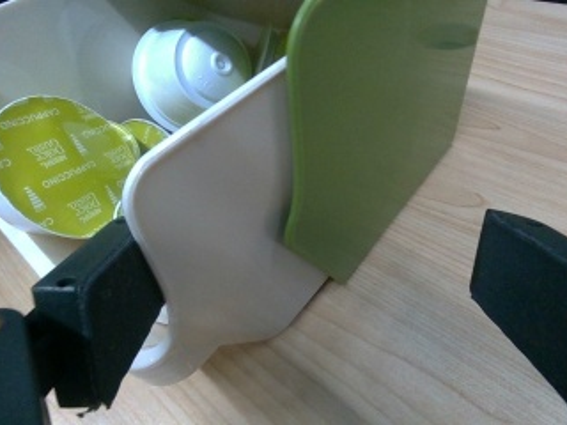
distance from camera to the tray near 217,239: 9 centimetres.
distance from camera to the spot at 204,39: 18 centimetres.
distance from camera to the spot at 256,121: 8 centimetres.
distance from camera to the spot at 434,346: 16 centimetres.
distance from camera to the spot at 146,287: 8 centimetres.
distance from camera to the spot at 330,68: 10 centimetres.
